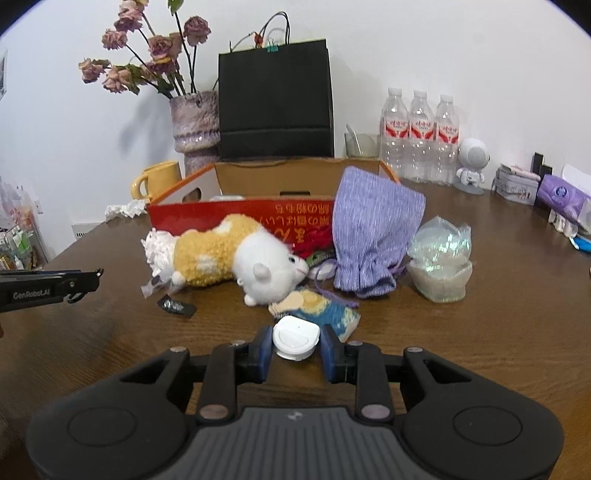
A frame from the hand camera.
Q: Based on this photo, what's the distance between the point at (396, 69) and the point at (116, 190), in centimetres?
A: 100.2 centimetres
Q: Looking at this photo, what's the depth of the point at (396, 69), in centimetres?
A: 49.3 centimetres
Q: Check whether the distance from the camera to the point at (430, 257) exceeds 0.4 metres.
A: no
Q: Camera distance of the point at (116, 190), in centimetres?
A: 85.2 centimetres
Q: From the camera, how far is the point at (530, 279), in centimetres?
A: 25.7 centimetres
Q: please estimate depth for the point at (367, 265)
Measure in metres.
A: 0.239 metres
